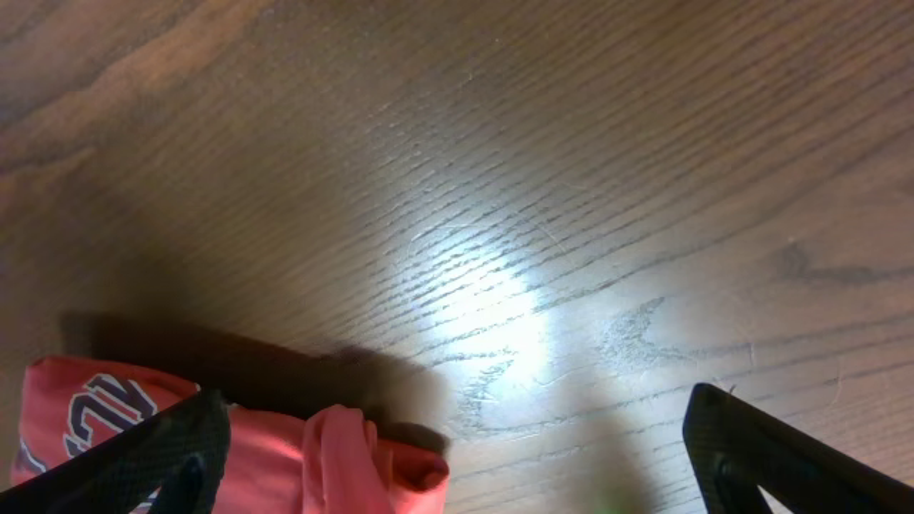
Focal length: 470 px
Q: What's the left-right, up-down, front-back correction to get the jaws on the red fabric at (316,466)? Roughly is fine. Reply in plain English.
A: Roughly 7 centimetres to the left, 11 centimetres down and 9 centimetres forward.
